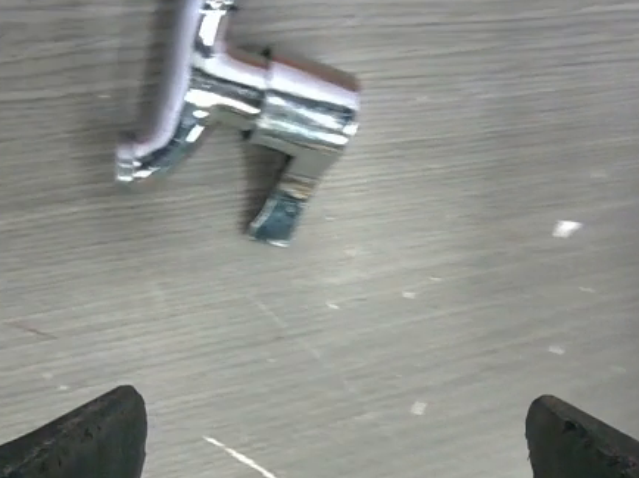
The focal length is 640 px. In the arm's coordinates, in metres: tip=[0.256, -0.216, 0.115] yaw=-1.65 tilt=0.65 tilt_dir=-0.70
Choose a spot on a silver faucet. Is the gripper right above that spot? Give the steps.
Silver faucet: at (284, 99)
Where the gripper would land: (225, 292)
Offset right in the picture ~ 0.012 m
Offset up in the picture ~ 0.067 m
Picture right, in the arm's axes = (cos(yaw), sin(yaw)) = (cos(-1.65), sin(-1.65)) = (-0.079, -0.997)
Picture up, in the arm's axes = (-sin(yaw), cos(yaw)) = (0.997, -0.079)
Move = offset right * picture right + offset up * picture up = 0.012 * (-0.079, -0.997) + 0.067 * (0.997, -0.079) = (0.066, -0.017) m
New position = tip + move = (0.256, -0.216) + (0.066, -0.017) = (0.322, -0.233) m
Length of the move = sqrt(0.066**2 + (-0.017)**2) = 0.068 m
Lined up (within 0.02 m)? 0.068 >= 0.02, so no
